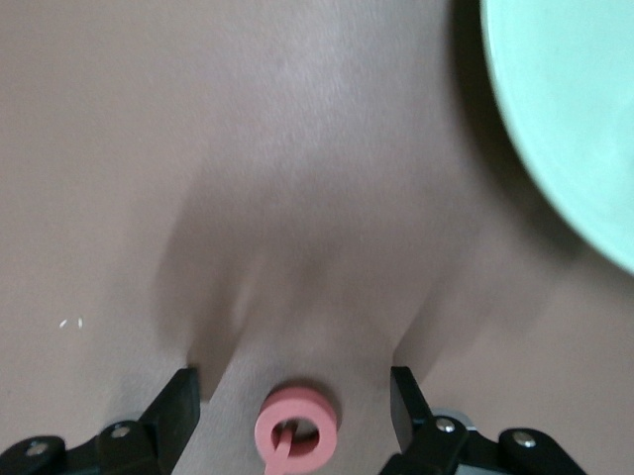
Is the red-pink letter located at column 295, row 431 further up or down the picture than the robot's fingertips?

down

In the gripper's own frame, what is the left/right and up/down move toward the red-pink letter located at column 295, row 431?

1 millimetre to the right, 18 millimetres down

